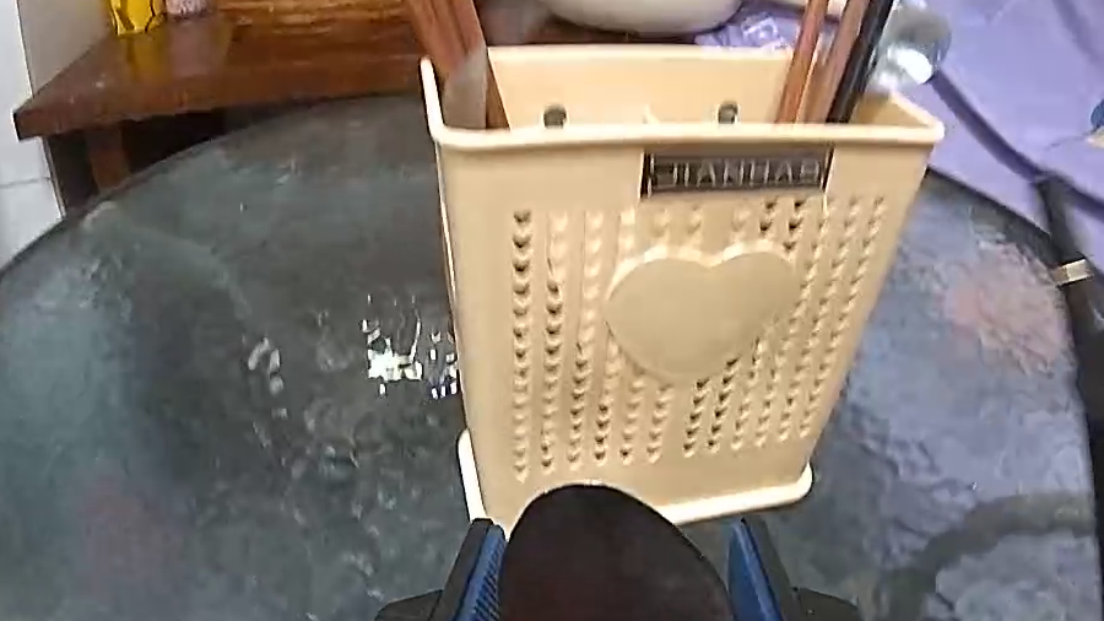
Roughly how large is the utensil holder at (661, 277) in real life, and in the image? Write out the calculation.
Real size ≈ 16.9 cm
Edges: (680, 46), (690, 520)
Apparent size = sqrt((690 - 680)^2 + (520 - 46)^2) = 474 px
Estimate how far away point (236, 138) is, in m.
0.536
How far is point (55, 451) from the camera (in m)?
0.267
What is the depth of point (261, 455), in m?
0.284
